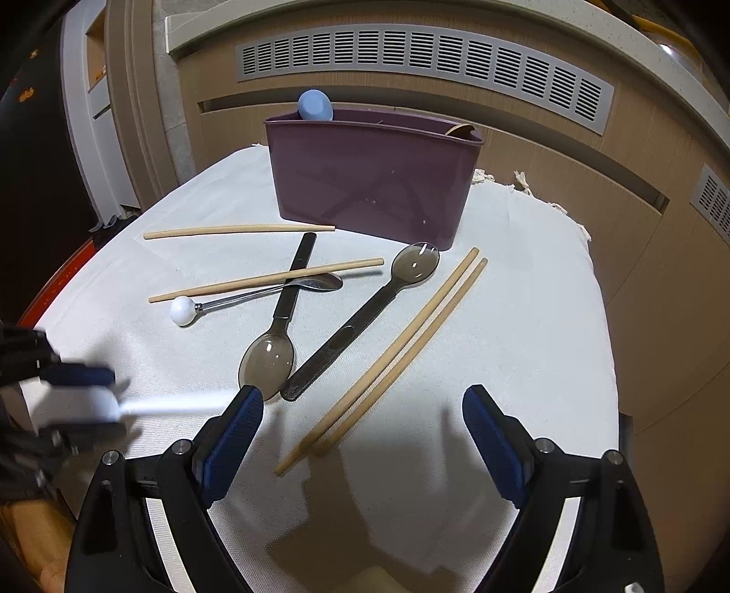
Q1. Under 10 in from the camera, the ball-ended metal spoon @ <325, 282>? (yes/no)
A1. yes

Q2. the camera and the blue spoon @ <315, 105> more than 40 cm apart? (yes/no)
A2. no

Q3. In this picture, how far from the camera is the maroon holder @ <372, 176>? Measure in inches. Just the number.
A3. 8.2

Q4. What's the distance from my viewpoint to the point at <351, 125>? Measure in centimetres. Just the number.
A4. 17.8

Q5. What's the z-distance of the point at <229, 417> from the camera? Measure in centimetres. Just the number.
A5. 8.2

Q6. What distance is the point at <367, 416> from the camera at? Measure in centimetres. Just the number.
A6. 14.7

